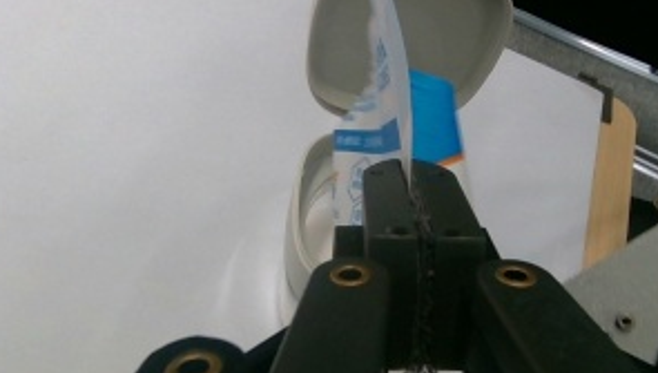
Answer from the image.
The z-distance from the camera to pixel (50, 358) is 25 centimeters.
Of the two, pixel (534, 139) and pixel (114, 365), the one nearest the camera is pixel (114, 365).
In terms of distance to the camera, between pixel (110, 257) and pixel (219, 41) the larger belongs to pixel (219, 41).
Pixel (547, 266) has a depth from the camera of 32 centimeters.
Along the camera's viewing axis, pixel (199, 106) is 34 centimeters out.
